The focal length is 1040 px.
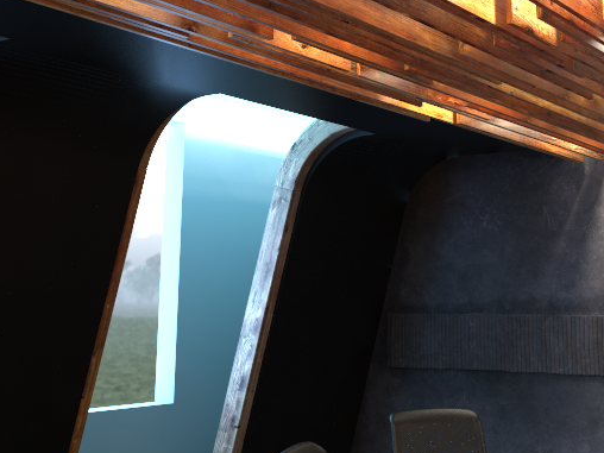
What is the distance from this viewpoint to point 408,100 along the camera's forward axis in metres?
5.76

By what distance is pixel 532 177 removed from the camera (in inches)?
336

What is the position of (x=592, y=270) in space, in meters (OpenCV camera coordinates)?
(2.28, 0.34, 8.21)

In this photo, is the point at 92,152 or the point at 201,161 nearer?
the point at 92,152

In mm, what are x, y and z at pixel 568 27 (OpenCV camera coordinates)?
(1104, -813, 4200)

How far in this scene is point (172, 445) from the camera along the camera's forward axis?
854cm

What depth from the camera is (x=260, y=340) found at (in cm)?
802

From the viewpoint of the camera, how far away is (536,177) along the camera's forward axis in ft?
27.9

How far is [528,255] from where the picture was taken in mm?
8527

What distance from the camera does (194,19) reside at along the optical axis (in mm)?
4124

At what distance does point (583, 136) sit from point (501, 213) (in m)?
1.92

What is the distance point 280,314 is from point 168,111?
2.28 m

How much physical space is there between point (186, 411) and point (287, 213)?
1.89 metres

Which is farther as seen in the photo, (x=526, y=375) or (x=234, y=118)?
(x=234, y=118)

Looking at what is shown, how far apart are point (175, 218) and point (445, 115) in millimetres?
3042

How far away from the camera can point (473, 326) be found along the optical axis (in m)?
8.75

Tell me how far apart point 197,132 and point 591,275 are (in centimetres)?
342

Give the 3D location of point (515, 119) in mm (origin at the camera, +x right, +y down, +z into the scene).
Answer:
(1304, -647, 6299)

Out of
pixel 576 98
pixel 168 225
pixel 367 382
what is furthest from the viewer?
pixel 367 382

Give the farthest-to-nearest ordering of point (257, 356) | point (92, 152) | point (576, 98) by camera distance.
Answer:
point (257, 356), point (92, 152), point (576, 98)

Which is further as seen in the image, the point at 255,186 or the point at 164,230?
the point at 255,186

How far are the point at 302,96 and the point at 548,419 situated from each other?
143 inches

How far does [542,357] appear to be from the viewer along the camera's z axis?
27.5ft
